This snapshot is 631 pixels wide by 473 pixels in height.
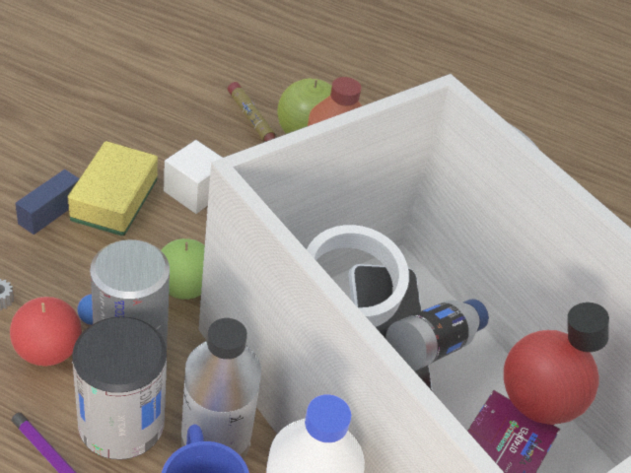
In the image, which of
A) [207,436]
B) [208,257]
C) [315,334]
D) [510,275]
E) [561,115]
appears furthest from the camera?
[561,115]

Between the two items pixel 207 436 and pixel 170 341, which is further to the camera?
pixel 170 341

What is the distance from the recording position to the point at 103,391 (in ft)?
2.437

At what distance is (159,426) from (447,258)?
1.120 ft

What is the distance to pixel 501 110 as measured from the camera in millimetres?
1226

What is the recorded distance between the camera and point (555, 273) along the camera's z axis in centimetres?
85.3

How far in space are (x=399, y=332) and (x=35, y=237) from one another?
39.9cm

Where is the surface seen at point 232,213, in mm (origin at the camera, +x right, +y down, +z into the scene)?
(-67, -19, 768)

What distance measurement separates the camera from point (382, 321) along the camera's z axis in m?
0.826

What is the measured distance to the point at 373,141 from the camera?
0.865 m

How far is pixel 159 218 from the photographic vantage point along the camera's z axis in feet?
3.341

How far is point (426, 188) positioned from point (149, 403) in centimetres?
36.1

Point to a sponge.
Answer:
(113,188)

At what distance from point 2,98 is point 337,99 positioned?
0.413m

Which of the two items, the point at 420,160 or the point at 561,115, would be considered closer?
the point at 420,160

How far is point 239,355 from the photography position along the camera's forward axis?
0.736 m

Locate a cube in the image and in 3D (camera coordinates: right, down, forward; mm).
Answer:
[189, 175], at (-131, -63, 1000)

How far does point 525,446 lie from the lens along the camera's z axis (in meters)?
0.787

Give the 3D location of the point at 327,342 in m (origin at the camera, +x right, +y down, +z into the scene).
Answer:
(0.009, 0.079, 0.713)
